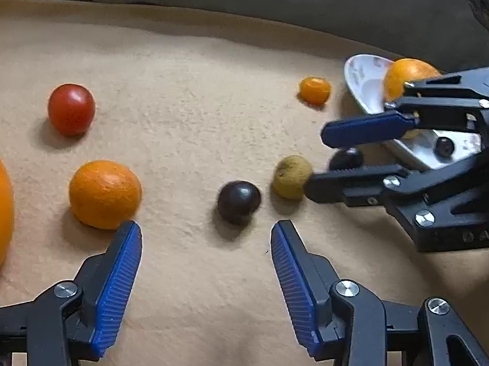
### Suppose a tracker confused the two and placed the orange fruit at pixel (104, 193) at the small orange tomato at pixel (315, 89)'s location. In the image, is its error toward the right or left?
right

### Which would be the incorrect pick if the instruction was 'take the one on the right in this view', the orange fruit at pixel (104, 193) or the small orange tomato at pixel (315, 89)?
the orange fruit

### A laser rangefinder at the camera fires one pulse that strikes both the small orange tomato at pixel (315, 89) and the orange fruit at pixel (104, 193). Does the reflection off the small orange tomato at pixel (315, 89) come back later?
yes

